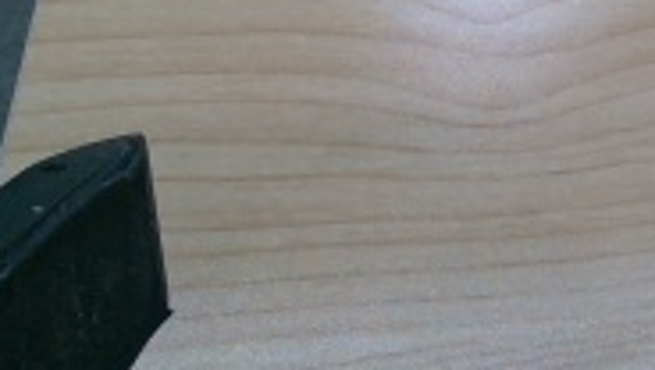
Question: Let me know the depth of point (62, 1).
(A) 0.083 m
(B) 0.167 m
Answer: (B)

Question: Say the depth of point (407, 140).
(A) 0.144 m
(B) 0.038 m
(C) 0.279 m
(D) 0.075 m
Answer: (A)

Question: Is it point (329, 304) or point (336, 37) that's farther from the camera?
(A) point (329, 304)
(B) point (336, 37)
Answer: (B)

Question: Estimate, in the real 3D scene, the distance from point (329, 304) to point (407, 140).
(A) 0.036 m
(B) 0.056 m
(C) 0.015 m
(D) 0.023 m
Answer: (A)

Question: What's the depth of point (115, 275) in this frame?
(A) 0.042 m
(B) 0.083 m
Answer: (B)

